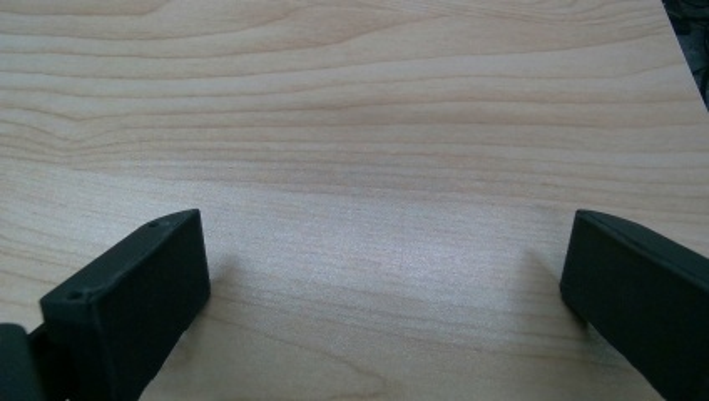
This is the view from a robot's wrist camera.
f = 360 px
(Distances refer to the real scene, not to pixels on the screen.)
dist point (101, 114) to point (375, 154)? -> 9.4 cm
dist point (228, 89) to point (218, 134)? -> 2.0 cm
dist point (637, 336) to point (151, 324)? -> 8.9 cm
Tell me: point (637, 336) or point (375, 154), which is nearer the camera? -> point (637, 336)
